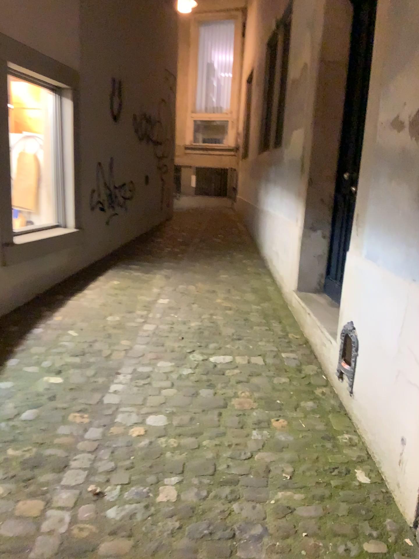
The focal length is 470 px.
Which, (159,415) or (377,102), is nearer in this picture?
(377,102)

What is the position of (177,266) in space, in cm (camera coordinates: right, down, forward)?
(-31, -7, 454)

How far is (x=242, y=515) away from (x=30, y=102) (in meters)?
3.79

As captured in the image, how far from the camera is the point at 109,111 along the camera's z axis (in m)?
4.68

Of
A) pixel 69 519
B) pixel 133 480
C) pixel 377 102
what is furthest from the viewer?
pixel 377 102

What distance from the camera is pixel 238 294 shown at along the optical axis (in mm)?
3791

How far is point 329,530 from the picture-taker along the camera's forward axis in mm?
1540

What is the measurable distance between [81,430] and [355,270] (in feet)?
4.66

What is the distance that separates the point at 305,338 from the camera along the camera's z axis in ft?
9.88

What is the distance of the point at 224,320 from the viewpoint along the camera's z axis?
10.6ft

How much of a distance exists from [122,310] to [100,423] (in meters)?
1.36

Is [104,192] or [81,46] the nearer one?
[81,46]

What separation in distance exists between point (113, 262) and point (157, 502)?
10.6 feet

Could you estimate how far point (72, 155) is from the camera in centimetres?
396

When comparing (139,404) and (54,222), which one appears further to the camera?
(54,222)

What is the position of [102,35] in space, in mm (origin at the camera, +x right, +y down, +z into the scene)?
(-1000, -2245, 4383)

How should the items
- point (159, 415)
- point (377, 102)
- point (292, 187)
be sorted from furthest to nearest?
point (292, 187) > point (159, 415) > point (377, 102)

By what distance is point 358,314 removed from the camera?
2100 mm

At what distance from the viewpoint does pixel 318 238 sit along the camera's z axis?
11.0ft

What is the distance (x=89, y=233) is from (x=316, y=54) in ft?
8.16

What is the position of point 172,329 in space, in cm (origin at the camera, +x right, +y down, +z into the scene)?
(-24, 37, 307)

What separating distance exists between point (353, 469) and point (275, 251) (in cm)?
263

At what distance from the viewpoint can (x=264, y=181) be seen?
16.4 feet
